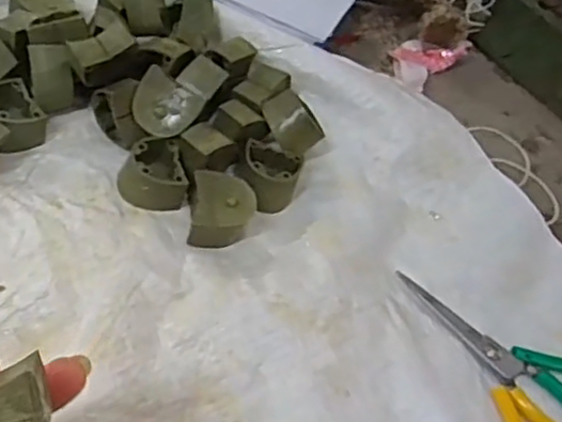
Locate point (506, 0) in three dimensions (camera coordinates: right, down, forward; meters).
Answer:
(0.222, -0.211, 0.715)

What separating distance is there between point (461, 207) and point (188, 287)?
0.23m

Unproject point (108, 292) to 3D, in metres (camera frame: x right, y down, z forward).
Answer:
(-0.109, 0.052, 0.431)

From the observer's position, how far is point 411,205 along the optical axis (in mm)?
565

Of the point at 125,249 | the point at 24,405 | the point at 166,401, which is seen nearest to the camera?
the point at 24,405

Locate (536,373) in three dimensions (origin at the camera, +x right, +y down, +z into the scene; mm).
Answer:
(163, 104, 497)

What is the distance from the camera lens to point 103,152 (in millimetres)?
505

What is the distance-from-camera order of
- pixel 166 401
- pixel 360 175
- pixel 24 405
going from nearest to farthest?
1. pixel 24 405
2. pixel 166 401
3. pixel 360 175

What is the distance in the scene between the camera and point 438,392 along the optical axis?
1.541 ft

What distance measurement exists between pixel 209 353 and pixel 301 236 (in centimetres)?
11.6

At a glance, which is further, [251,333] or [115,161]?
[115,161]

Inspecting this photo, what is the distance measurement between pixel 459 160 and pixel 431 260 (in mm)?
92

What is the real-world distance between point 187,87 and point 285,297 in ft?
0.58

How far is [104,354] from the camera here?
411 millimetres

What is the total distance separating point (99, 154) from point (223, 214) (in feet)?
0.36

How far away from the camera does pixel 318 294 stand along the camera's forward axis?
47.6 cm

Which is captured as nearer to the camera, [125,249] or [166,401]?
[166,401]

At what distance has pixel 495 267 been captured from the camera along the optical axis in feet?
1.77

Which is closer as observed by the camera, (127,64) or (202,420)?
(202,420)

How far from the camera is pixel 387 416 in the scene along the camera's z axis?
1.484 feet

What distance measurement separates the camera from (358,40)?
27.53 inches

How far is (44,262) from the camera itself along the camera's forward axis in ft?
1.39
